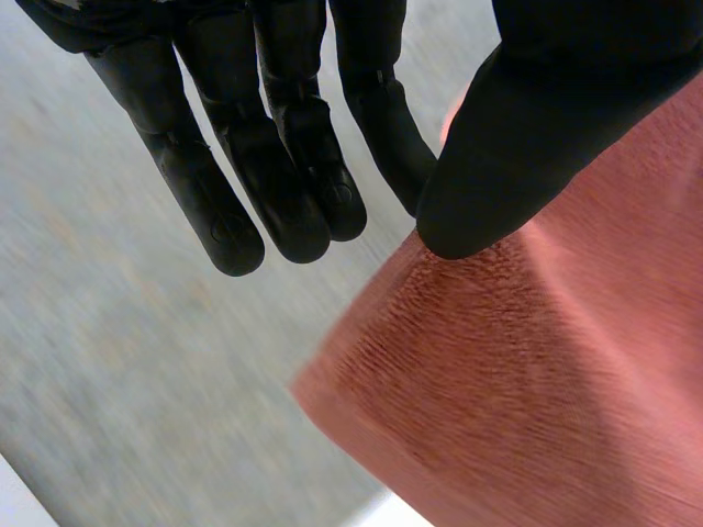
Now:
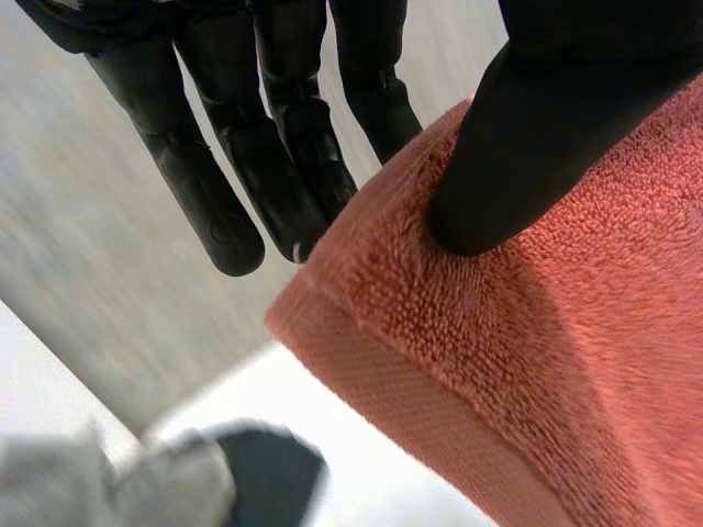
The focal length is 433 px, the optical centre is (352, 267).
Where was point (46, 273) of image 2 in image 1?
[90, 467]
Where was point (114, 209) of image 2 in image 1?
[162, 389]
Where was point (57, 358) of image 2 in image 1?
out of view
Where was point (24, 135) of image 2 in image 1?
[79, 324]
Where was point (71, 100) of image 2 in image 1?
[125, 285]
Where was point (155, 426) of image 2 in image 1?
out of view
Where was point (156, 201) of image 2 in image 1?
[204, 376]
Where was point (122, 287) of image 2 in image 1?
[168, 475]
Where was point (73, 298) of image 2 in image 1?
[115, 493]
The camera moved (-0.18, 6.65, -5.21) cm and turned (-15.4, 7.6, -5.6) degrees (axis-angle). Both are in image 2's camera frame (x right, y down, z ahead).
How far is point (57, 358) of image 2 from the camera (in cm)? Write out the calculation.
Same point in image 1: out of view, so can't triangulate
Depth ~ 64.3 cm
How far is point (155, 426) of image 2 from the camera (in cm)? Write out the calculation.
Same point in image 1: out of view, so can't triangulate
Depth ~ 71.3 cm
